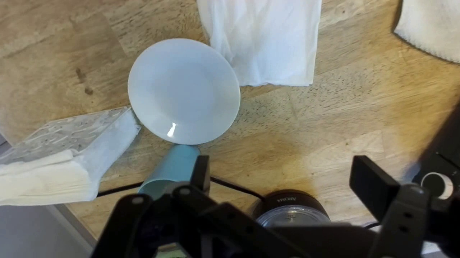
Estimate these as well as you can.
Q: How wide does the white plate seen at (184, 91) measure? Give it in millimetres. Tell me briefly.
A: Just about 167 mm.
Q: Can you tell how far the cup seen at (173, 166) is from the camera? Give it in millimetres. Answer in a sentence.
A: That's 359 mm.
